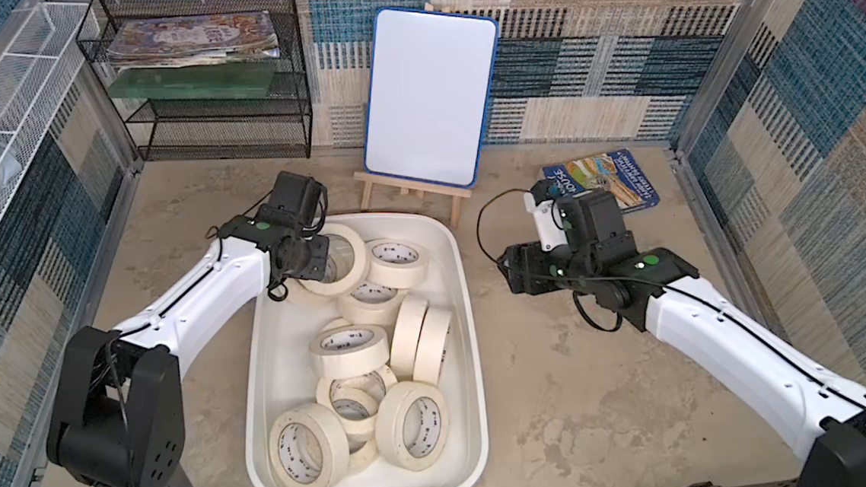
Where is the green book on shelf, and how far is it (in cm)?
(131, 81), 104.7 cm
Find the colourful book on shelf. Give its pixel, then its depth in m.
(211, 35), 0.878 m
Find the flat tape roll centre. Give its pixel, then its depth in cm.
(358, 348), 82.0 cm
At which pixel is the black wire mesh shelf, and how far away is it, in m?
(222, 74), 1.060 m
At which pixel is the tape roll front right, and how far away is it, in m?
(414, 418), 0.858 m
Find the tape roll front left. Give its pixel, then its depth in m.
(310, 441), 0.757 m
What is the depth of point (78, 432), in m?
0.472
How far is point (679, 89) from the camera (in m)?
1.176
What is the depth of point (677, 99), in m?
1.196
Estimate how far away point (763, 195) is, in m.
1.030
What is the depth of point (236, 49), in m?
0.819
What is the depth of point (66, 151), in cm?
103.3
